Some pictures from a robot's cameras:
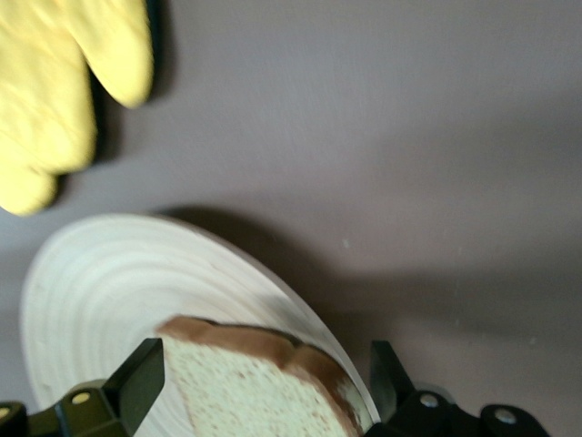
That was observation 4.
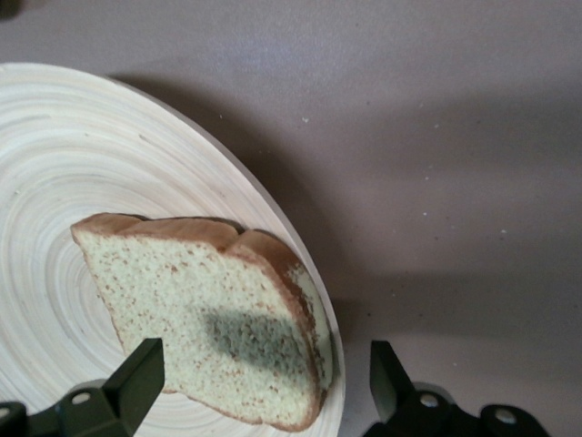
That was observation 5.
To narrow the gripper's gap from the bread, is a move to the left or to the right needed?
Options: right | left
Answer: left
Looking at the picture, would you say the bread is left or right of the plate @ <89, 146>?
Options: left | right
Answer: right
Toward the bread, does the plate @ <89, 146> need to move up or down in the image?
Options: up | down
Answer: down
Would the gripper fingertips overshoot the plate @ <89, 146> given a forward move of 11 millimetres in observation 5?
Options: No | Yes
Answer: No
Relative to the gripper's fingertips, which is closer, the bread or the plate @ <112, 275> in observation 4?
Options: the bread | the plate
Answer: the bread
